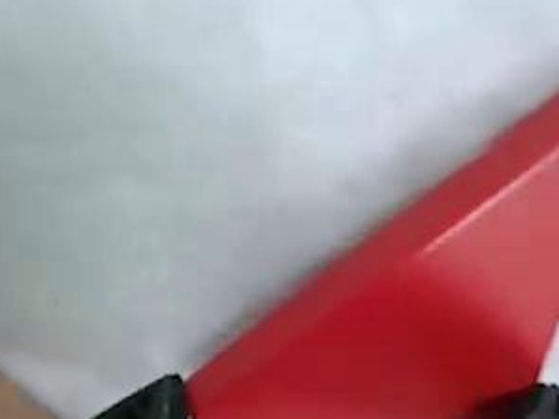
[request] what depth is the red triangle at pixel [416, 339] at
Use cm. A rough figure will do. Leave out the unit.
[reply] 11
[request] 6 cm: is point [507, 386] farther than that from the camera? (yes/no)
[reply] yes
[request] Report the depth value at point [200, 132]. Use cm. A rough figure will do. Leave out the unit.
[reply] 11
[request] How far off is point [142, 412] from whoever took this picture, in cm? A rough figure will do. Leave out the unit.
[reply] 11
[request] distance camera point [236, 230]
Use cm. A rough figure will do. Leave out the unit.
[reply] 11
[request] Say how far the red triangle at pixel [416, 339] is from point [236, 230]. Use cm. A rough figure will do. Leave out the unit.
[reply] 3
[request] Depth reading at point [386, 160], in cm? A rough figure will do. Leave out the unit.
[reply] 11
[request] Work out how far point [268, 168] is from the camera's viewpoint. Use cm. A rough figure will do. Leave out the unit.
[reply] 11
